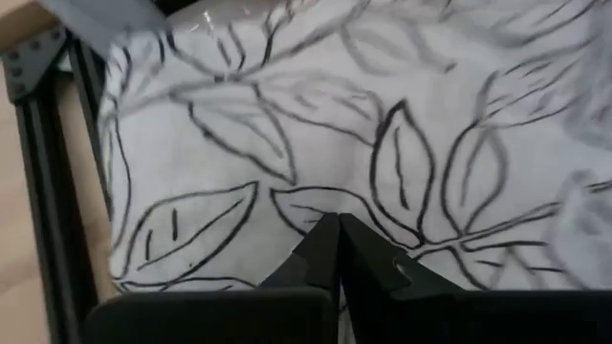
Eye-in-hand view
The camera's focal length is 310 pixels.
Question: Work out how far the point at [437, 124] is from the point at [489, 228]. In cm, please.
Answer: ~4.6 centimetres

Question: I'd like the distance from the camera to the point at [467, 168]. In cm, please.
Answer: ~12.5 centimetres

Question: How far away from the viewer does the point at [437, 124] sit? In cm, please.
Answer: ~13.0 centimetres

